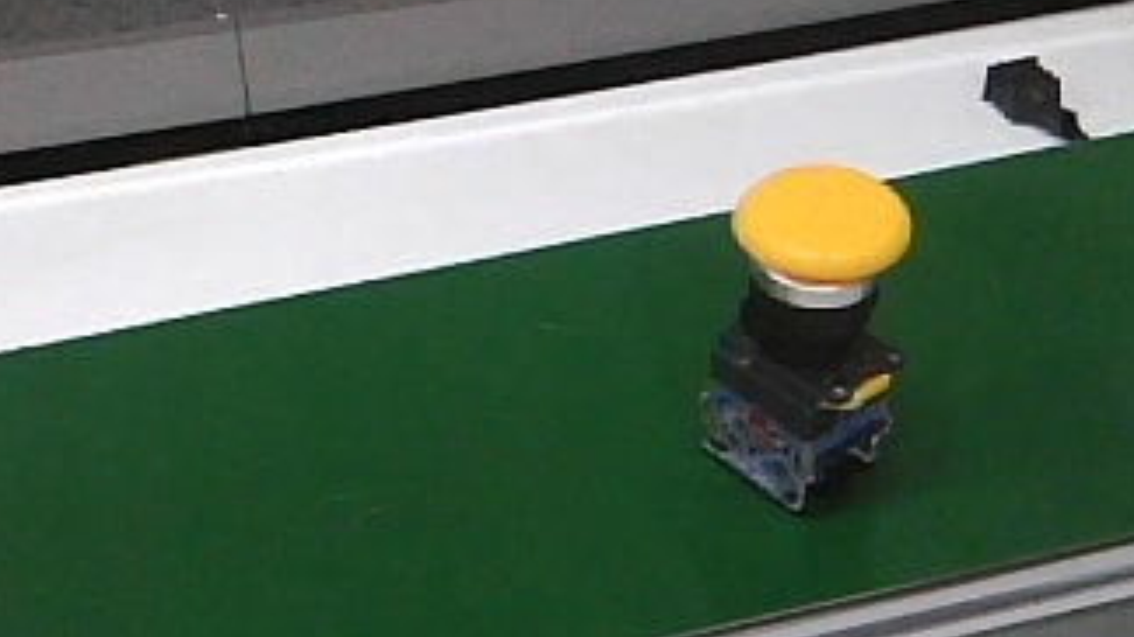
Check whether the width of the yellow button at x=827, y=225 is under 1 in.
no
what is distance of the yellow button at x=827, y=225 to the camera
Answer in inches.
roughly 14.5 in
